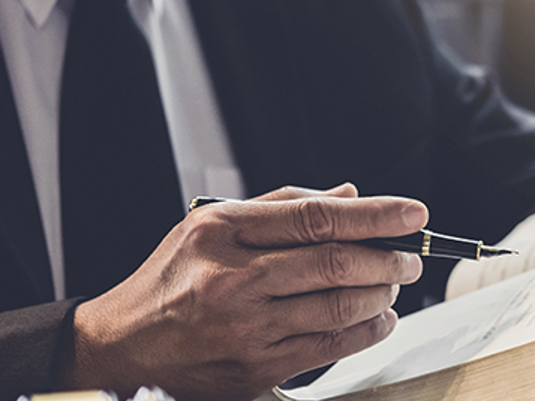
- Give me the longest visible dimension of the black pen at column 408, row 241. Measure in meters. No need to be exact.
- 0.15 metres
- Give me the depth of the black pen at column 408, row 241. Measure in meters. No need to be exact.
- 0.80 metres
